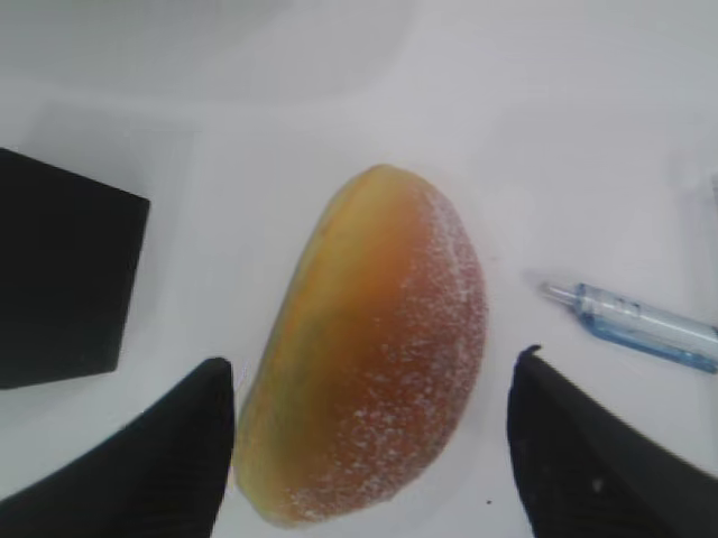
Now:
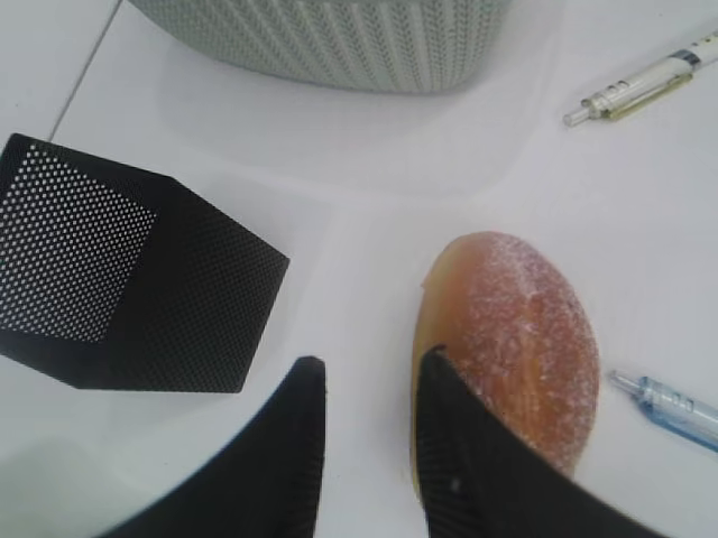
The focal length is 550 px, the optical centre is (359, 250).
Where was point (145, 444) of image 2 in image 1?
[12, 445]
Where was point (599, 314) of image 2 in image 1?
[525, 217]
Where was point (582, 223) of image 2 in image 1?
[497, 110]
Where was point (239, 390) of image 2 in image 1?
[114, 368]
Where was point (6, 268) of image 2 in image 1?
out of view
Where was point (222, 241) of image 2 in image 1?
[17, 187]
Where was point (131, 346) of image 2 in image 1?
out of view
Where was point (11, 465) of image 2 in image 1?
out of view
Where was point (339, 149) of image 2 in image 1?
[196, 54]
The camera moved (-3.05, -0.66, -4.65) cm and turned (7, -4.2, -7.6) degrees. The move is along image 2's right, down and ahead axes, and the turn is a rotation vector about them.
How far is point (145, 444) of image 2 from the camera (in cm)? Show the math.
Match in image 1: (12, 445)
Lens distortion: small
With the camera's turn undone = (12, 445) rotated by (-7, 4.2, 7.6) degrees = (25, 467)
Parallax in x = 25 - 145 = -120 px
Pixels from centre = 25 - 359 = -334 px
Depth = (focal length · move right - pixels from centre · move ahead) / parallax = (550 · (-3.05) - (-334) · (-4.65)) / (-120) = (-1677.5 - 1553.1) / (-120) = -3230.6 / (-120) = 26.9 cm
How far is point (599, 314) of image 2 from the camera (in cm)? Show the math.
Match in image 1: (525, 217)
Lens distortion: small
With the camera's turn undone = (525, 217) rotated by (-7, 4.2, 7.6) degrees = (569, 310)
Parallax in x = 569 - 599 = -30 px
Pixels from centre = 569 - 359 = 210 px
Depth = (focal length · move right - pixels from centre · move ahead) / parallax = (550 · (-3.05) - 210 · (-4.65)) / (-30) = (-1677.5 - (-976.5)) / (-30) = -701 / (-30) = 23.4 cm
